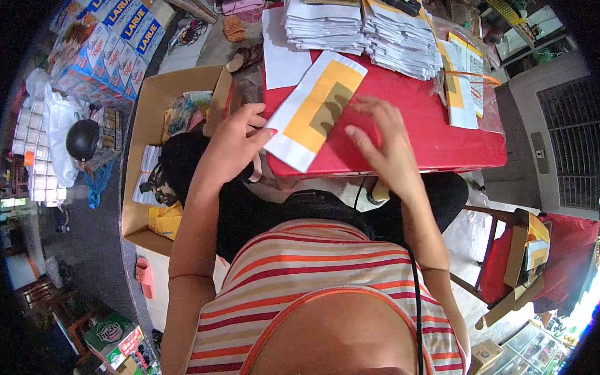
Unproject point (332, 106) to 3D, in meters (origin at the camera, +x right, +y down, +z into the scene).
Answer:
(0.054, -0.141, 0.323)

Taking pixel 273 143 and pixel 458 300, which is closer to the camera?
pixel 273 143

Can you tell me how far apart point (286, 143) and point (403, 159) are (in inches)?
6.74

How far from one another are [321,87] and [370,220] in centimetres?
32.9

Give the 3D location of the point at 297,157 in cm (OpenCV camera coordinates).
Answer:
(-0.3, -4.6, 31.0)

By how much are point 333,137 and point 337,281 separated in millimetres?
231

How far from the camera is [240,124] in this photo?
23.9 cm

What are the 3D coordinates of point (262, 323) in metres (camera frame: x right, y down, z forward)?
(-0.034, 0.117, 0.143)

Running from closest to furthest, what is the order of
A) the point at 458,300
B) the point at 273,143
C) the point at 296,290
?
the point at 296,290 < the point at 273,143 < the point at 458,300

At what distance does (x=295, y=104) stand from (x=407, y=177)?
0.686 feet

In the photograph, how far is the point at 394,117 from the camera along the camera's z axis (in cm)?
23.6

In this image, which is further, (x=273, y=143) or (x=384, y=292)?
(x=273, y=143)

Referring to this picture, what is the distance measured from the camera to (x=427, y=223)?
0.26m

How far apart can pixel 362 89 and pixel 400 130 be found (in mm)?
143

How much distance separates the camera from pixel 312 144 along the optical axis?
0.31 meters

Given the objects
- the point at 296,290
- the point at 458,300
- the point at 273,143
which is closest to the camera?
the point at 296,290

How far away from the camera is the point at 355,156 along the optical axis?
0.33 meters

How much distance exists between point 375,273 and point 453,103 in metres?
0.39

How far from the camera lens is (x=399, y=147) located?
227 millimetres

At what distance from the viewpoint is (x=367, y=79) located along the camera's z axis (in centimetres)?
32.5

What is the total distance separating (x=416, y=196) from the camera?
0.780 feet

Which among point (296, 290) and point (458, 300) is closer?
point (296, 290)

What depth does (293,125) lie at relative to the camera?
30.9cm
